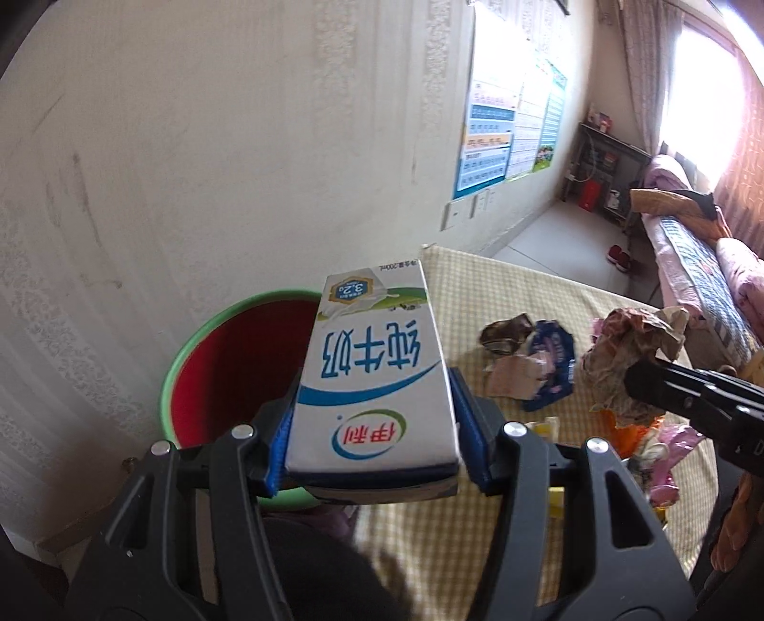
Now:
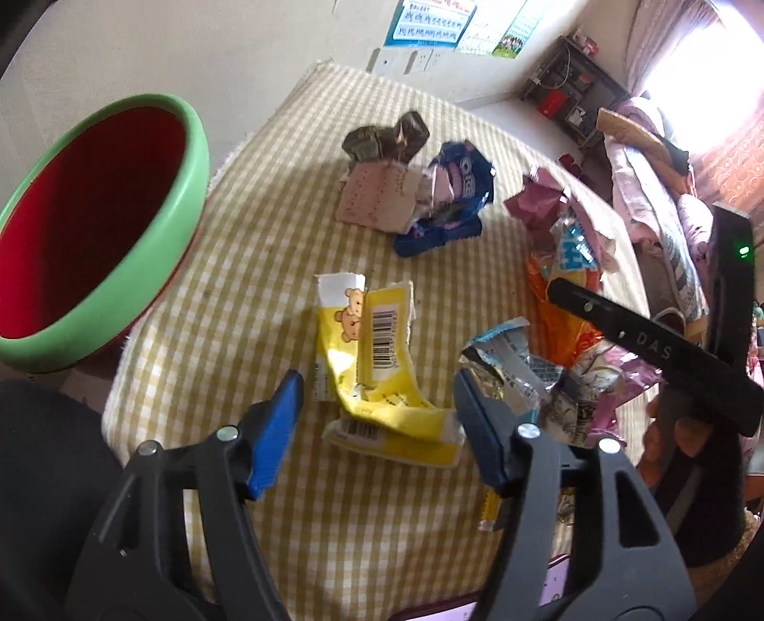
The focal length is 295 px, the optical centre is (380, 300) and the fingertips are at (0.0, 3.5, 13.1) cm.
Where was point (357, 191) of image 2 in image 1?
[497, 377]
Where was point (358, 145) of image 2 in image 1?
[492, 343]
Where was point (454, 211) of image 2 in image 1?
[554, 376]
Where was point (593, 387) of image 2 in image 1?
[648, 460]
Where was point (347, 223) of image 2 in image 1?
[492, 396]
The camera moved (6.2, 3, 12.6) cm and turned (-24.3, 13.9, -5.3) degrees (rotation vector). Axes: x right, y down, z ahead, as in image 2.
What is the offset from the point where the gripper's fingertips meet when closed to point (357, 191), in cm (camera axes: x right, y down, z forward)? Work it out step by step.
In image 1: (497, 377)
Lens distortion: too large to triangulate
Depth by eye ≈ 18.1 cm
Right of the camera ≈ -1.4 cm
Down from the camera ≈ -7.0 cm
From the fingertips = (right, down, depth) - fingertips = (-1.4, -7.0, 18.1) - (0.0, 3.5, 13.1) = (-1.4, -10.5, 5.0) cm
Would closing now pinch that exact spot? no
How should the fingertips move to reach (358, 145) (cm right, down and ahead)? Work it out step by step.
In image 1: (492, 343)
Lens distortion: too large to triangulate
Depth by eye ≈ 18.9 cm
Right of the camera ≈ -1.5 cm
Down from the camera ≈ -11.0 cm
From the fingertips = (right, down, depth) - fingertips = (-1.5, -11.0, 18.9) - (0.0, 3.5, 13.1) = (-1.5, -14.5, 5.8) cm
Would closing now pinch that exact spot? no
